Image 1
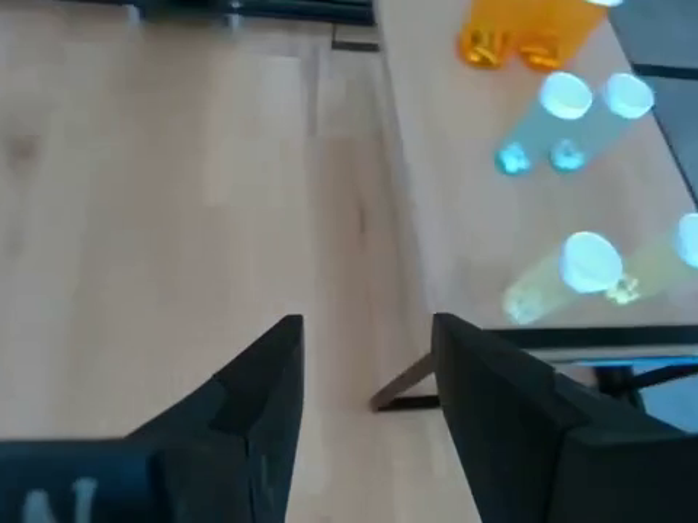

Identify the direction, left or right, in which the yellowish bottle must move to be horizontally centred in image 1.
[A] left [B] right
A
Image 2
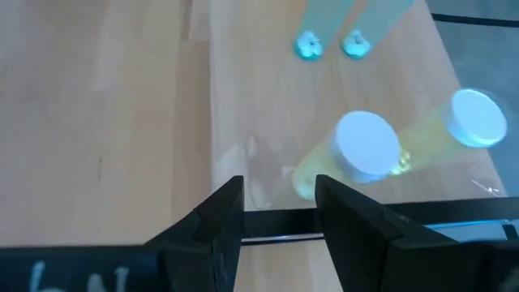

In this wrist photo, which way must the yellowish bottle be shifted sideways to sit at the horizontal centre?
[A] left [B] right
A
